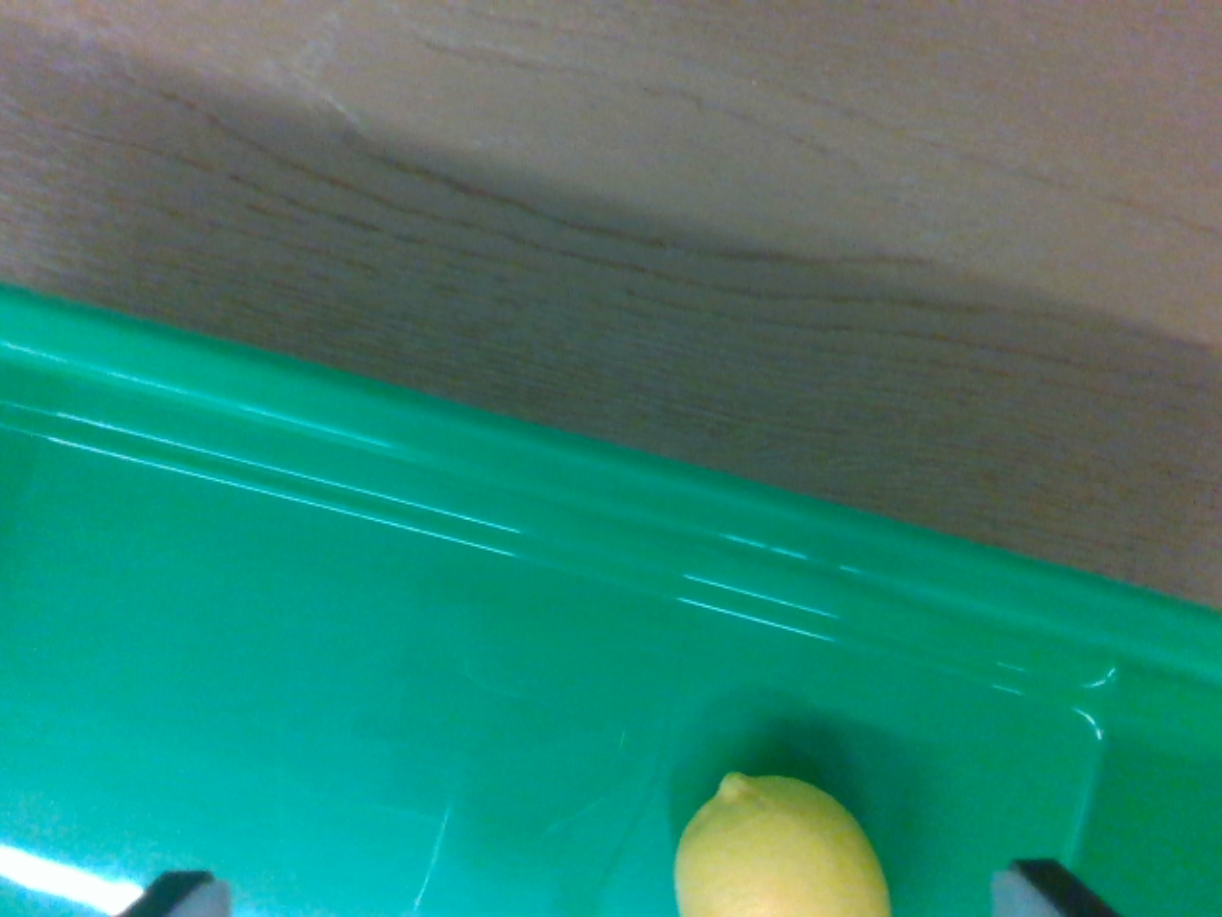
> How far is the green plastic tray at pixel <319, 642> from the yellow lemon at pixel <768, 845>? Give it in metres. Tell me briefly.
The distance is about 0.134m.
